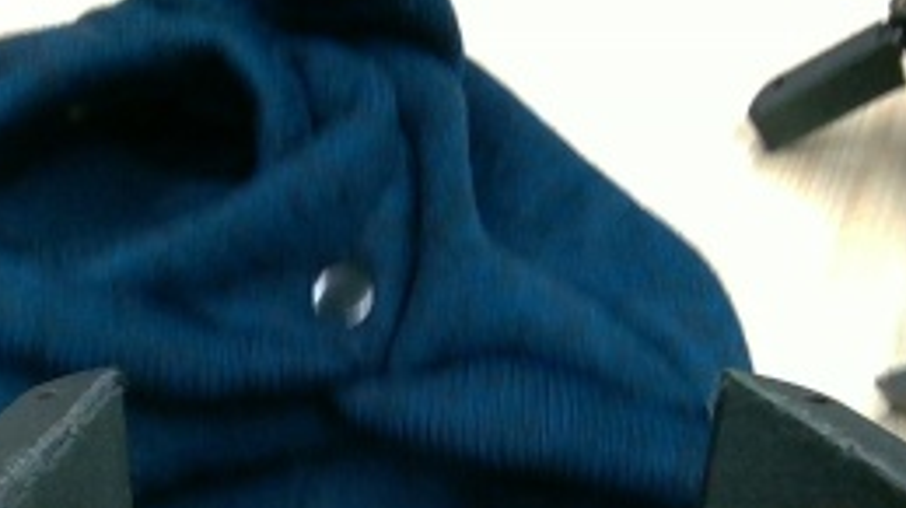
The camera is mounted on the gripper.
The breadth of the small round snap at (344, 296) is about 0.011 metres.
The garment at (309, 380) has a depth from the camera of 0.137 metres.
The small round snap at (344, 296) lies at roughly 0.143 metres from the camera.
